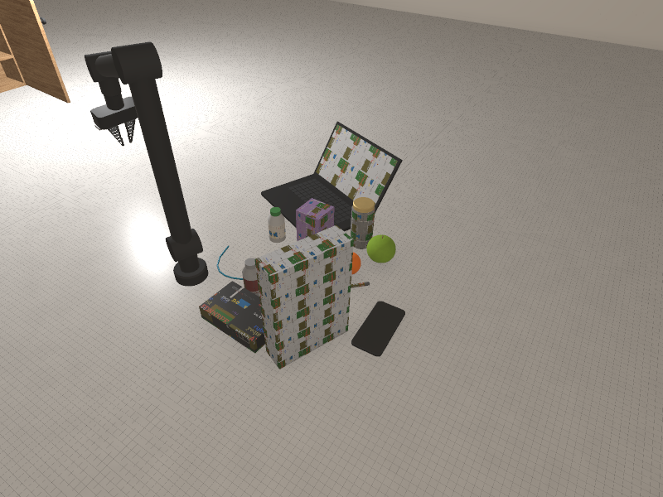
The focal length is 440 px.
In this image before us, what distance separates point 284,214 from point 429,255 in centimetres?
46.9

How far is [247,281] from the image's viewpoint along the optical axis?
1105 millimetres

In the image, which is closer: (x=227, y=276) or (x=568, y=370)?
(x=568, y=370)

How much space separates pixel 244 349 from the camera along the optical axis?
101.4 cm

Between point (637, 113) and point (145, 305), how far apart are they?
7.582 feet

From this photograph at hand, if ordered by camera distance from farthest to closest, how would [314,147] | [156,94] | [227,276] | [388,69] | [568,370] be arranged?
[388,69]
[314,147]
[227,276]
[568,370]
[156,94]

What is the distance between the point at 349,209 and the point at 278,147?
0.530 m

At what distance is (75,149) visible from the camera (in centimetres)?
173.6

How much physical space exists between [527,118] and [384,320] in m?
1.469

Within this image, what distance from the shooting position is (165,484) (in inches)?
30.94

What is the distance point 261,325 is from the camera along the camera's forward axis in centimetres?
101.6

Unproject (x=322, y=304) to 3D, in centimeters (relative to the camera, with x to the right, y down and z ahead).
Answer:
(-1.8, 11.9, 93.7)

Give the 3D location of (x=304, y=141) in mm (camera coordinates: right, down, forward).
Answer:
(-112, -444, 1826)

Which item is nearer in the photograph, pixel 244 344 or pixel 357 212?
pixel 244 344

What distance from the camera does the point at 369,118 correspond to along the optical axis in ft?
6.612

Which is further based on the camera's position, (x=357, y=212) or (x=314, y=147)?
(x=314, y=147)

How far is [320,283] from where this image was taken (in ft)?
2.926

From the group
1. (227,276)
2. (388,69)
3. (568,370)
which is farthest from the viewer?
(388,69)

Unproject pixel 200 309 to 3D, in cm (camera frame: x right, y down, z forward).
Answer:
(-31.4, 14.6, 106.0)

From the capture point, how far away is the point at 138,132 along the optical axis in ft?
6.114

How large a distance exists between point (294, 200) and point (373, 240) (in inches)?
14.49

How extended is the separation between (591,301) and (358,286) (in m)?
0.608

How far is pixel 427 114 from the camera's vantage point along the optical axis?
2056 millimetres
